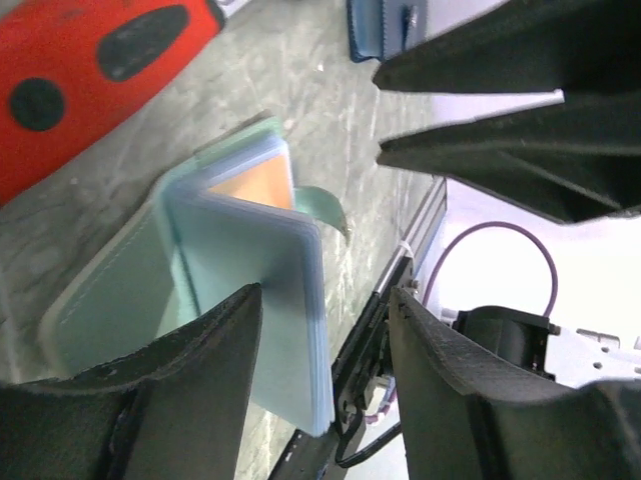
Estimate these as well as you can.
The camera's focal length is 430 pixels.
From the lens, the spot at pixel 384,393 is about 43 centimetres away.
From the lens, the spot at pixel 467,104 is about 52 centimetres away.
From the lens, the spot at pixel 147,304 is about 17 centimetres away.
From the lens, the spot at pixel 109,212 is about 15 centimetres away.
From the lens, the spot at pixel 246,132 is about 20 centimetres away.
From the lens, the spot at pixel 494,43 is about 13 centimetres away.
